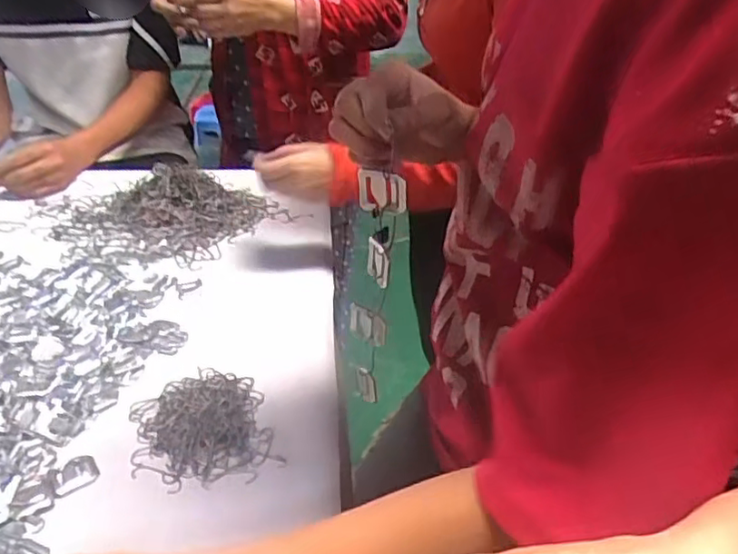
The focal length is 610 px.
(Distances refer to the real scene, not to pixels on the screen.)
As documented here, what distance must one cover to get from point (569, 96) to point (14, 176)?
818mm

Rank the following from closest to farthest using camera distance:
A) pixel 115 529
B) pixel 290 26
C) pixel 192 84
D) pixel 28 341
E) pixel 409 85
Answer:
pixel 409 85
pixel 115 529
pixel 28 341
pixel 290 26
pixel 192 84

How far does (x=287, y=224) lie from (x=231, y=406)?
1.206 ft

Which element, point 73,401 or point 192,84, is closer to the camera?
point 73,401

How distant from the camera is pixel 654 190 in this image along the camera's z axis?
22.9cm

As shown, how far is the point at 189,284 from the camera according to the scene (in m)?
0.740

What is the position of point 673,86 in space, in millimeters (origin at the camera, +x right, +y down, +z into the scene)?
(113, -70, 222)

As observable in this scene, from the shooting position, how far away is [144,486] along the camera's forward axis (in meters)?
0.512

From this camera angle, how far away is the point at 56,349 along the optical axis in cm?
62.2

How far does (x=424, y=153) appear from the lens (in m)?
0.466

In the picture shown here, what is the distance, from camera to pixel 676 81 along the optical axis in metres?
0.221

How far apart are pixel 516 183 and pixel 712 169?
139mm

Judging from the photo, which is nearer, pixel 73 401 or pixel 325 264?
pixel 73 401

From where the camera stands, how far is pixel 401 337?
5.717ft

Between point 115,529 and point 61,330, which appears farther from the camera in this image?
point 61,330

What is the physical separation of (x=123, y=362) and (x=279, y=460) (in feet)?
0.665

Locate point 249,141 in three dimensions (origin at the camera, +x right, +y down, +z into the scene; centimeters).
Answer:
(-22.4, -25.5, 116.2)

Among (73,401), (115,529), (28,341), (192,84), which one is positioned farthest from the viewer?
(192,84)

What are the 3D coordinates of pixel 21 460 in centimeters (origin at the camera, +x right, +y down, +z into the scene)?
(-28.3, 15.0, 51.3)

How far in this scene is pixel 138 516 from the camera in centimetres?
48.8

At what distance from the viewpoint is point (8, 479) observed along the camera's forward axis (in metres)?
0.491

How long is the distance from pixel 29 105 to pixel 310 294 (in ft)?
2.383

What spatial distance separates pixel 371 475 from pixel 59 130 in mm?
835
